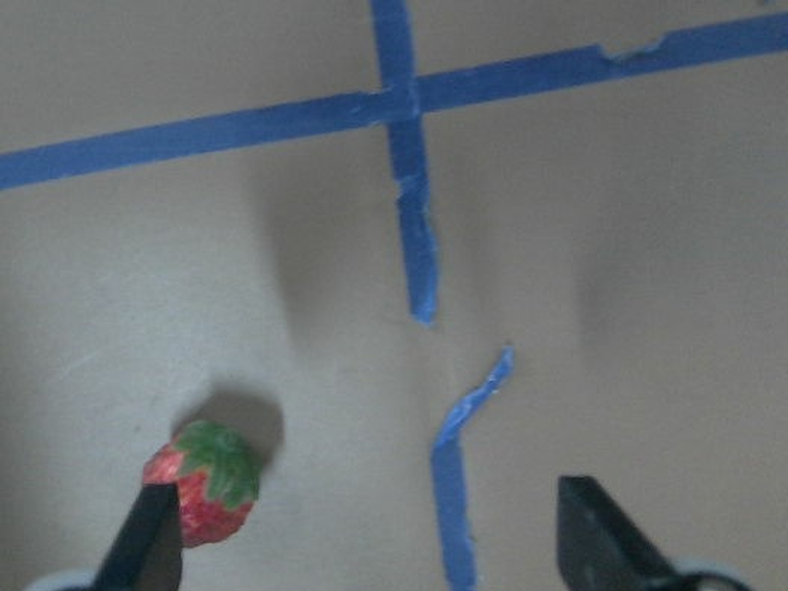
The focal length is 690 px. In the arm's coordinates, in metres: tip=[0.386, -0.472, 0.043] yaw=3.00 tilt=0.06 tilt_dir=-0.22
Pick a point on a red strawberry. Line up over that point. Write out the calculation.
Red strawberry: at (212, 466)
Spot straight below the gripper: (364, 433)
Error right in the picture ≈ -0.041 m
Error up in the picture ≈ -0.001 m
Picture right, in the arm's axes = (cos(yaw), sin(yaw)) = (cos(3.00), sin(3.00)) = (-0.990, 0.141)
Picture up, in the arm's axes = (-sin(yaw), cos(yaw)) = (-0.141, -0.990)
Move = error right × picture right + error up × picture up = -0.041 × (-0.990, 0.141) + (-0.001) × (-0.141, -0.990) = (0.041, -0.005) m
Goal = tip + move = (0.386, -0.472) + (0.041, -0.005) = (0.427, -0.477) m
Distance to move = √(0.041² + (-0.005)²) = 0.041 m
Lined up to begin with (within 0.02 m)? 0.041 ≥ 0.02, so no
